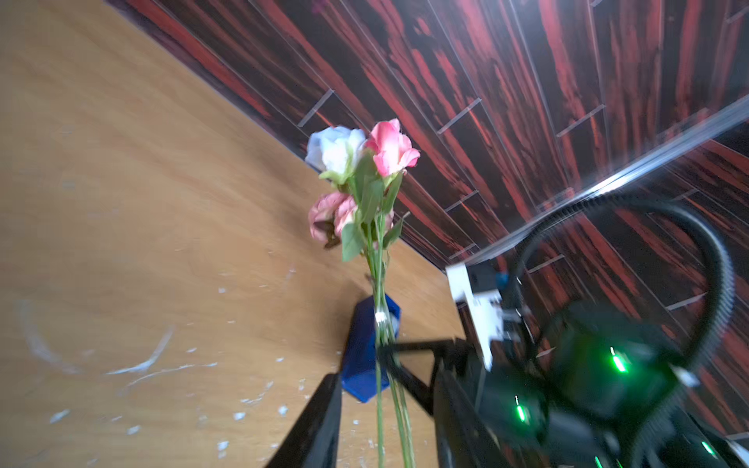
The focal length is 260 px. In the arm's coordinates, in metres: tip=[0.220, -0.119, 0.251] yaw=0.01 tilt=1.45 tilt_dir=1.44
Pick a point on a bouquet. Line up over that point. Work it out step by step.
Bouquet: at (362, 164)
Where the gripper would land: below the image
Error right in the image ≈ 0.005 m
Error up in the image ≈ 0.239 m
Image right, in the arm's axes = (cos(yaw), sin(yaw)) = (cos(0.01), sin(0.01)) = (1.000, 0.010)
Image up, in the arm's axes = (-sin(yaw), cos(yaw)) = (-0.010, 1.000)
Move = error right * image right + error up * image up = 0.005 * (1.000, 0.010) + 0.239 * (-0.010, 1.000) = (0.003, 0.239) m
Goal = tip + move = (0.220, -0.119) + (0.003, 0.239) = (0.223, 0.120) m
Length of the move = sqrt(0.003^2 + 0.239^2) = 0.239 m
Lined up already (within 0.02 m)? 0.239 >= 0.02, so no
